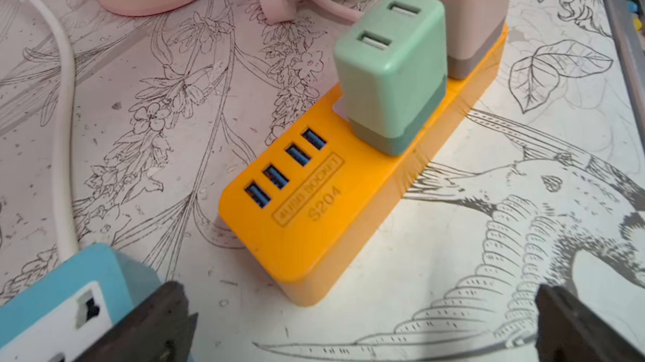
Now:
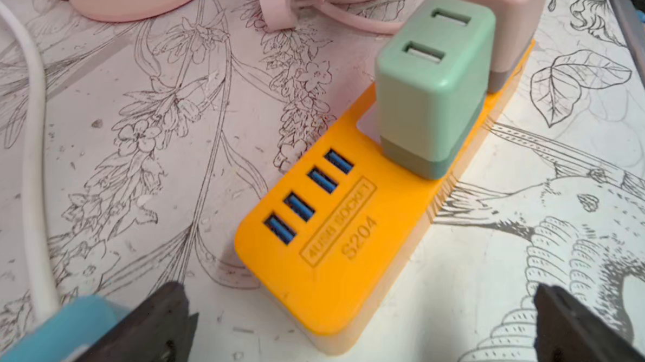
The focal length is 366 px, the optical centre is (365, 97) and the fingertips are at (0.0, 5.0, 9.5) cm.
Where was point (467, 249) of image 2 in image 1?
[432, 221]
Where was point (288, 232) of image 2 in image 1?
[264, 198]
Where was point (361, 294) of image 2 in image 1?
[322, 250]
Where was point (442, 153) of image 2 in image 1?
[395, 130]
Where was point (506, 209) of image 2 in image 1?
[472, 187]
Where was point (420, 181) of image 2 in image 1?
[384, 156]
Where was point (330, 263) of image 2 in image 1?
[297, 224]
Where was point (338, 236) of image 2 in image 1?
[306, 202]
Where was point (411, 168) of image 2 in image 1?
[374, 145]
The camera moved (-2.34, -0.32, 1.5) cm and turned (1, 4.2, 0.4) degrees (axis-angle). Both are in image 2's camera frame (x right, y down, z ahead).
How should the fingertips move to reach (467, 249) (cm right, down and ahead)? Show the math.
In image 1: (432, 221)
Lens distortion: small
Corrected for the turn = (432, 221) rotated by (-1, -4.2, -0.4) degrees = (406, 226)
Disparity in x = 406 - 467 = -61 px
Pixels from centre = 406 - 365 = 41 px
Depth = (focal length * move right - pixels from centre * move ahead) / disparity = (366 * (-2.34) - 41 * 1.5) / (-61) = (-856.44 - 61.5) / (-61) = -917.94 / (-61) = 15.0 cm
Right of the camera: about 4.2 cm
Down from the camera: about 5.9 cm
From the fingertips = (right, down, depth) - fingertips = (4.2, 5.9, 15.0) - (0.0, 5.0, 9.5) = (4.2, 0.9, 5.5) cm
Between the fingers? no
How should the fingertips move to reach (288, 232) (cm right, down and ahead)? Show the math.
In image 1: (264, 198)
Lens distortion: small
Corrected for the turn = (264, 198) rotated by (-1, -4.2, -0.4) degrees = (235, 208)
Disparity in x = 235 - 288 = -53 px
Pixels from centre = 235 - 365 = -130 px
Depth = (focal length * move right - pixels from centre * move ahead) / disparity = (366 * (-2.34) - (-130) * 1.5) / (-53) = (-856.44 - (-195)) / (-53) = -661.44 / (-53) = 12.5 cm
Right of the camera: about -2.6 cm
Down from the camera: about 4.4 cm
From the fingertips = (right, down, depth) - fingertips = (-2.6, 4.4, 12.5) - (0.0, 5.0, 9.5) = (-2.6, -0.6, 3.0) cm
Between the fingers? no
